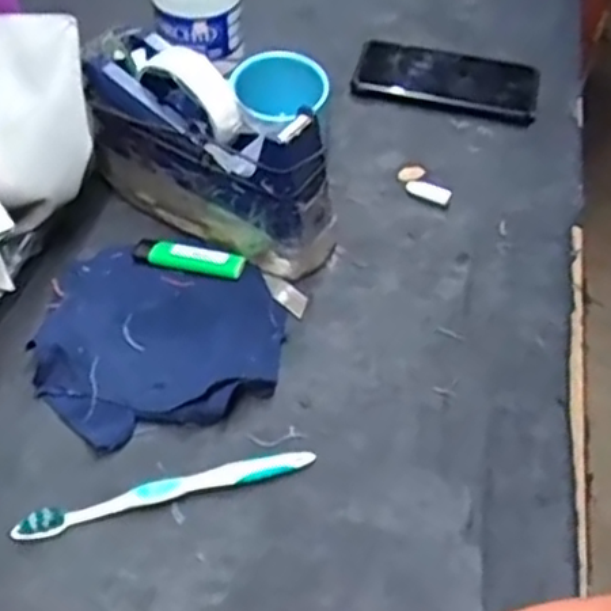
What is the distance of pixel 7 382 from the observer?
55.8cm

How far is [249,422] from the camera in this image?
0.548 meters

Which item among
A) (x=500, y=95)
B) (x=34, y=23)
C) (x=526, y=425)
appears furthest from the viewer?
(x=500, y=95)

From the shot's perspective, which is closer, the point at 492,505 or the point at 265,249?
the point at 492,505

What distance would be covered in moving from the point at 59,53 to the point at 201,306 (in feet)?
0.658

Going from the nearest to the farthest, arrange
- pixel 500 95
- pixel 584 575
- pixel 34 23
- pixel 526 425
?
pixel 584 575
pixel 526 425
pixel 34 23
pixel 500 95

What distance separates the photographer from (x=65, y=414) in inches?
21.52

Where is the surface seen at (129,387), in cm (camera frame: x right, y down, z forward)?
(-11.4, 5.4, 54.9)

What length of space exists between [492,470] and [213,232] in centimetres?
26.5

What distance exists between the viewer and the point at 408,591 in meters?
0.474

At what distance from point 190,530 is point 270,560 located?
5.2 cm

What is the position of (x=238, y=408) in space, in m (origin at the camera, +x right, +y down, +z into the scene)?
(-0.044, 0.068, 0.553)

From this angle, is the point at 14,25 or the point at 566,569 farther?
the point at 14,25

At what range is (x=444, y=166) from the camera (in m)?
0.703

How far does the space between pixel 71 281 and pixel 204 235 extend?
0.338ft

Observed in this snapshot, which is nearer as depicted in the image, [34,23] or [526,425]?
[526,425]

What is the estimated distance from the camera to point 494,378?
22.41 inches

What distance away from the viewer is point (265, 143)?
0.550 metres

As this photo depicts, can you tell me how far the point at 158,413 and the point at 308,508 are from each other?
115 millimetres

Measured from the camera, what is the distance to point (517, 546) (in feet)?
1.626

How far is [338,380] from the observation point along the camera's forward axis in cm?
56.6

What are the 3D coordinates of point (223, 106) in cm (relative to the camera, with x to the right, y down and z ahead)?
(-5.8, -14.0, 59.2)

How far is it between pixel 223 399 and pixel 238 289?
0.106 metres
